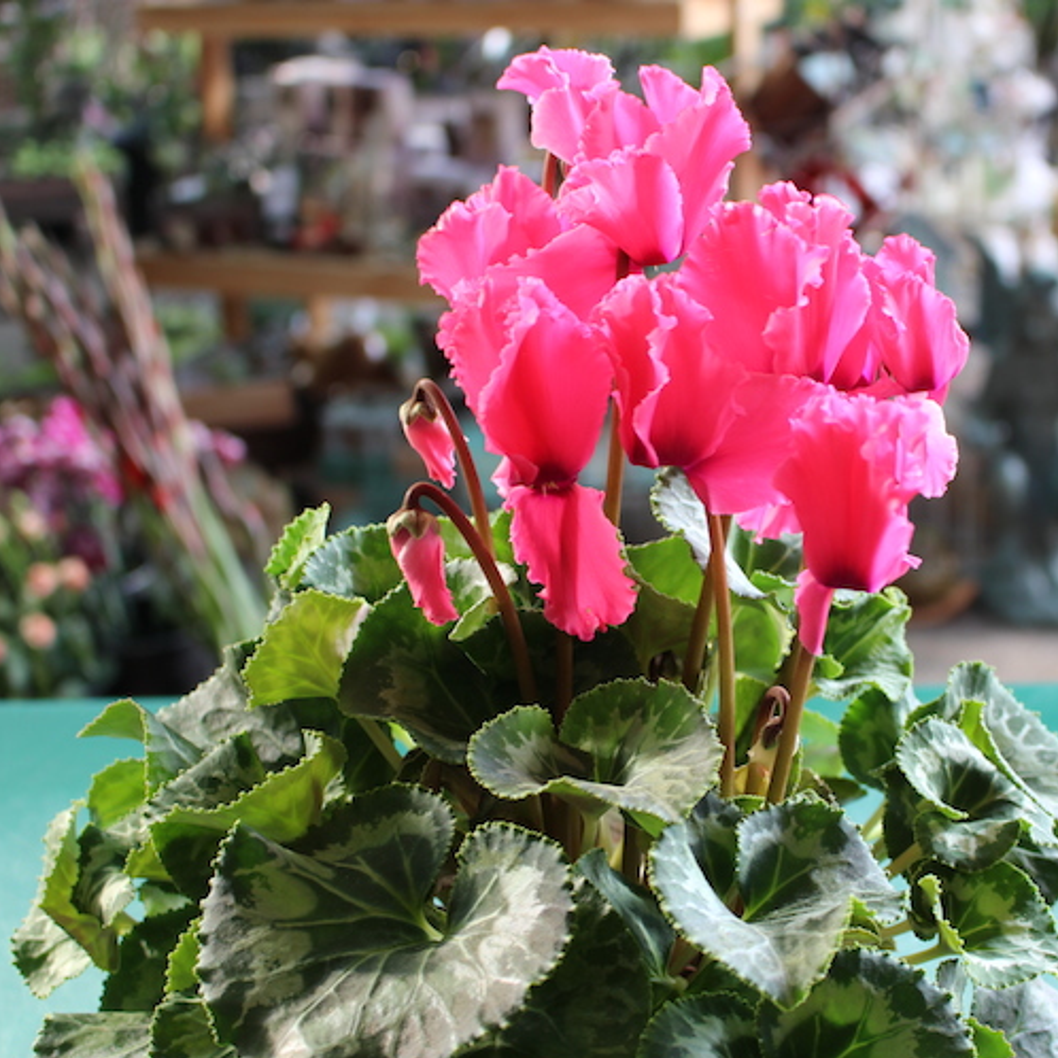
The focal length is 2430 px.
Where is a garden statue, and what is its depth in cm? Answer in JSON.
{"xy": [1042, 449], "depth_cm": 384.0}
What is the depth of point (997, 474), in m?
3.868
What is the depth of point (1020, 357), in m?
3.811
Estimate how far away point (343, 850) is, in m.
1.345
